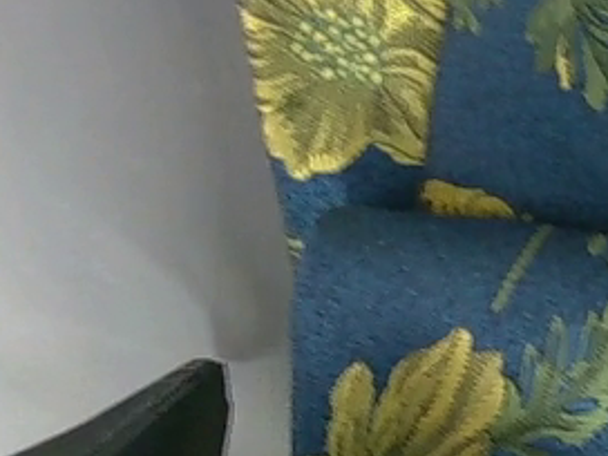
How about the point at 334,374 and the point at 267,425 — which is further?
the point at 267,425

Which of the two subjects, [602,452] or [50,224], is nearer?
[602,452]

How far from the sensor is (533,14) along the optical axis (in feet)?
0.315

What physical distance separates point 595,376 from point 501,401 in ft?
0.039

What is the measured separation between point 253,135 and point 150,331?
0.152 ft

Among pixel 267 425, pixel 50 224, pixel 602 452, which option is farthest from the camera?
pixel 267 425

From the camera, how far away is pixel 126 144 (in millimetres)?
131

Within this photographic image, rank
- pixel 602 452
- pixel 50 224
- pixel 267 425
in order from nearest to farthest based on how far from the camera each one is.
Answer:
pixel 602 452 < pixel 50 224 < pixel 267 425

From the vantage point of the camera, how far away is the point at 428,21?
101 millimetres

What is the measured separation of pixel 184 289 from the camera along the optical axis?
0.487 ft

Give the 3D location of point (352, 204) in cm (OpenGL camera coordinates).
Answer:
(0.7, 0.3, -11.6)

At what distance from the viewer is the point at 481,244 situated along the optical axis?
0.106 meters

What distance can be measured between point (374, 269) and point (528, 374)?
0.075 ft

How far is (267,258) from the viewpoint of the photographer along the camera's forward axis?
5.58 inches

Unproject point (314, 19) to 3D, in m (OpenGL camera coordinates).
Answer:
(0.001, 0.024, -0.103)

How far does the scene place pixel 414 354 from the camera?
107 millimetres

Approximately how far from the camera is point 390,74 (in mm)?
106

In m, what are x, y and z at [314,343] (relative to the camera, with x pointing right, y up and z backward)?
(0.001, -0.015, -0.111)

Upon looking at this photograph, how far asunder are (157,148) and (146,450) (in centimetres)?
4.3

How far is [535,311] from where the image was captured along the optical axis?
0.102 m

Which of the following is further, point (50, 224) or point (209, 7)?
point (50, 224)

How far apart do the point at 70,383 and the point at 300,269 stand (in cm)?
7.3

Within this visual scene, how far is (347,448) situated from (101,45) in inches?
2.45
